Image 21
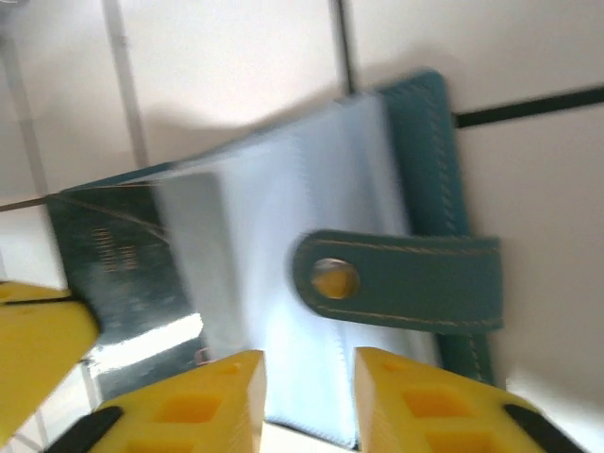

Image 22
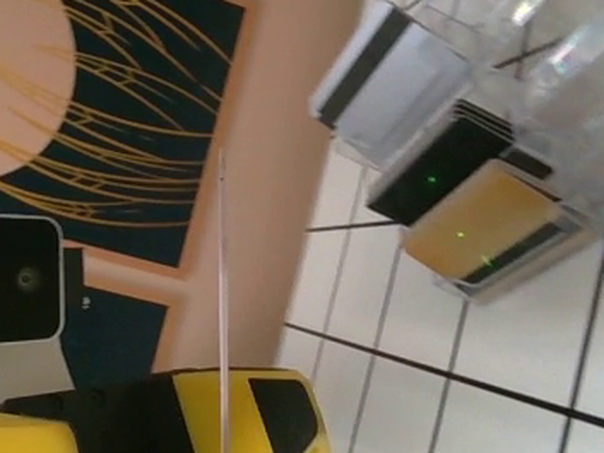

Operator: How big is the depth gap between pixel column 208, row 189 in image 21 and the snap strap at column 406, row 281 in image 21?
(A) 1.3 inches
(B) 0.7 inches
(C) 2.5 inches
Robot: A
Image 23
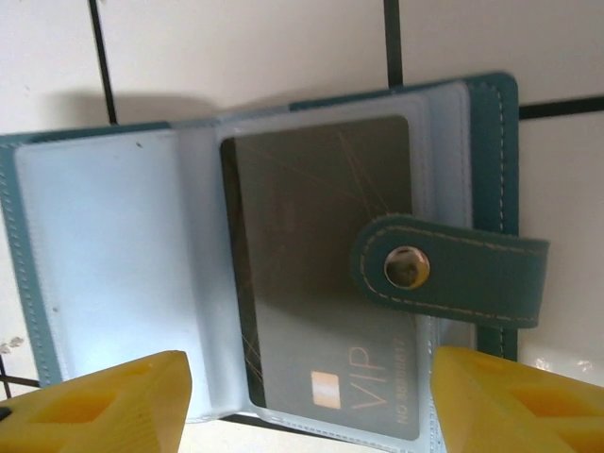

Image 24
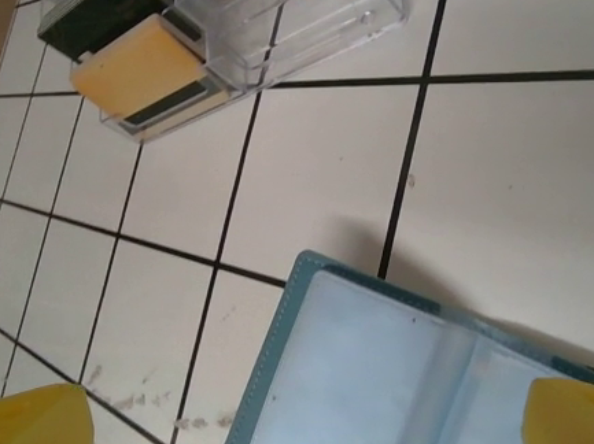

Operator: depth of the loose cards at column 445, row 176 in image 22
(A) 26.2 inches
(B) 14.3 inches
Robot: B
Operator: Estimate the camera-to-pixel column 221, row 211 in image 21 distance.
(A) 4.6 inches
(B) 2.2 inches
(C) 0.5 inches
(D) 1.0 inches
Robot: A
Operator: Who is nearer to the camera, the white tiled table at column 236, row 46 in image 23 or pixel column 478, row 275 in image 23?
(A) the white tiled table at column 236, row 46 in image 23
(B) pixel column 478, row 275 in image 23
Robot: B
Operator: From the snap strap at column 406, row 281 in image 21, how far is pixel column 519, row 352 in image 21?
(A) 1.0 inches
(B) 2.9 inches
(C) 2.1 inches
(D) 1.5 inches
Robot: D
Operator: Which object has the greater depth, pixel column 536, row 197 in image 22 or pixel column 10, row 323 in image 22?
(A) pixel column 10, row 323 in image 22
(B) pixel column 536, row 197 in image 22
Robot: B
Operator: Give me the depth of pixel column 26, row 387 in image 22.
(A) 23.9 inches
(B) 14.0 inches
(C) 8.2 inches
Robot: C
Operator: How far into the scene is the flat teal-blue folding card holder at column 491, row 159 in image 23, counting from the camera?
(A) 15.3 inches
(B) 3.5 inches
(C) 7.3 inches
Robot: B
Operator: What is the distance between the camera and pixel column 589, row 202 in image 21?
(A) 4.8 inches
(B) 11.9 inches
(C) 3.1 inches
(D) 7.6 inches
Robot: C
